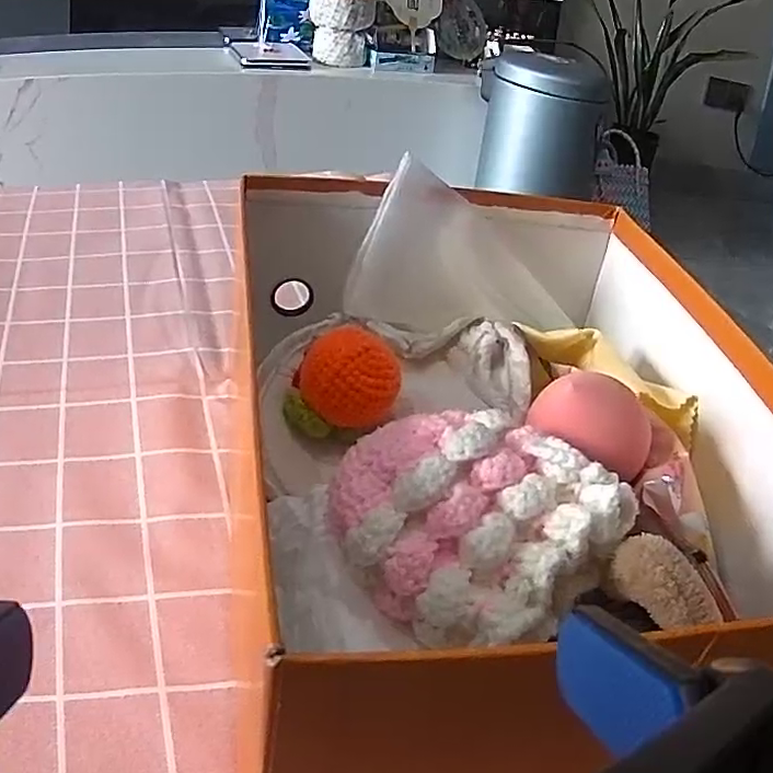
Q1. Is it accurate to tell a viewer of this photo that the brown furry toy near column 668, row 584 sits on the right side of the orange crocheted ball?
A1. yes

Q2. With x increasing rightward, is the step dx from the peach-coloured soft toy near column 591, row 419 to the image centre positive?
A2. no

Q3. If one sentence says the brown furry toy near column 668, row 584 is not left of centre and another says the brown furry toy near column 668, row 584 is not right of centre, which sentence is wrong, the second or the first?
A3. the second

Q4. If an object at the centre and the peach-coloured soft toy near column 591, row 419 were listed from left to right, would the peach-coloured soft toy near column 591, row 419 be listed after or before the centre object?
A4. after

